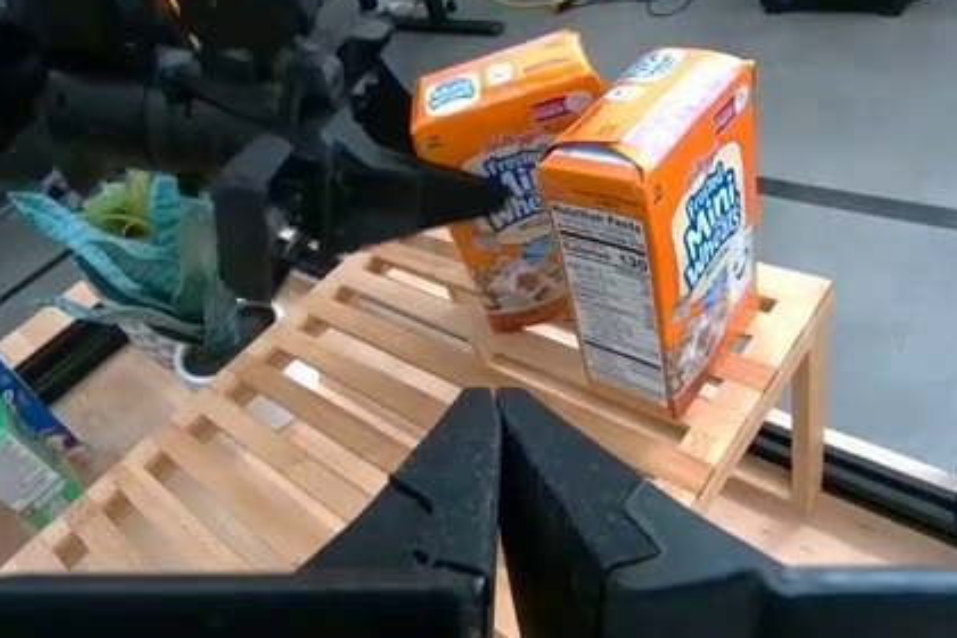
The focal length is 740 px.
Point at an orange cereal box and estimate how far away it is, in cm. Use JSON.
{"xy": [648, 172], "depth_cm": 22.3}
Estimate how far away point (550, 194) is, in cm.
24.9
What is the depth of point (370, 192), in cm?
29.7
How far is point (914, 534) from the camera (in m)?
0.40
